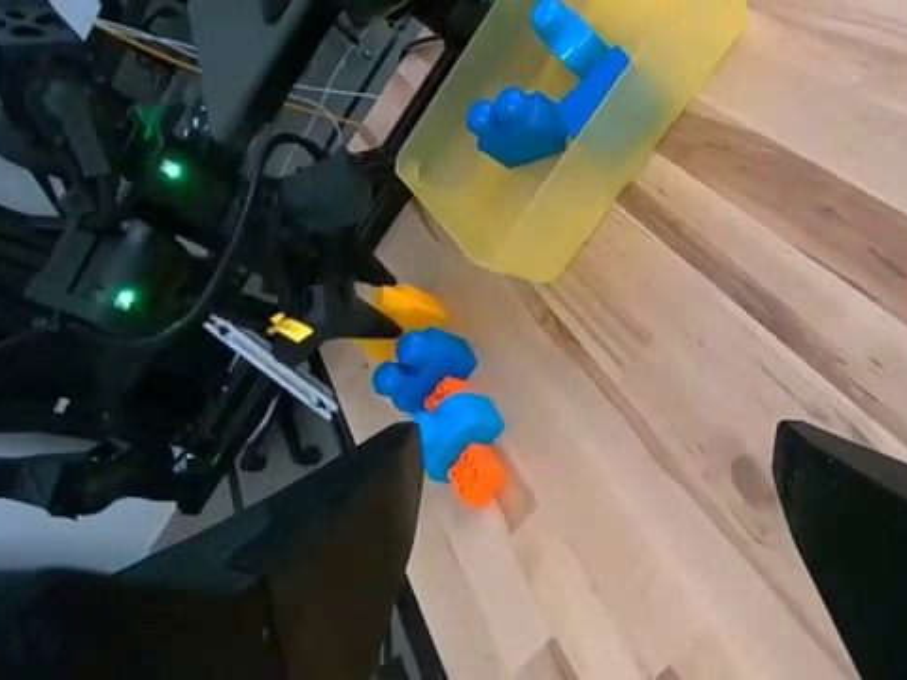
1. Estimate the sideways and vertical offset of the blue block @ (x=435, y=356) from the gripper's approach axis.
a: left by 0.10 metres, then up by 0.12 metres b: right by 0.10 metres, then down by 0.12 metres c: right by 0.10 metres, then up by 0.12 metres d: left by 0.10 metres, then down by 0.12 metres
d
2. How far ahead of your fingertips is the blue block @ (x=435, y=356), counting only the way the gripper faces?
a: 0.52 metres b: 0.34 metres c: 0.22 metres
b
